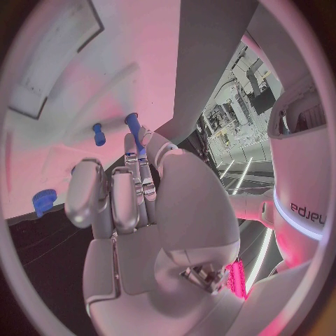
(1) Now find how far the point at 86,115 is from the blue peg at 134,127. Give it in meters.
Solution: about 0.062 meters
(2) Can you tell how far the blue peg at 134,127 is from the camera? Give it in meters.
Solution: about 0.119 meters
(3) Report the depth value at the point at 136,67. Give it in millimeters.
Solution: about 71 millimeters
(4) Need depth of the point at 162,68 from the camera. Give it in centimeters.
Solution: about 8.9 centimeters
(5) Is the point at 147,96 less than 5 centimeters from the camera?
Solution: no
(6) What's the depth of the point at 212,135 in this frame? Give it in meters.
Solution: about 2.999 meters
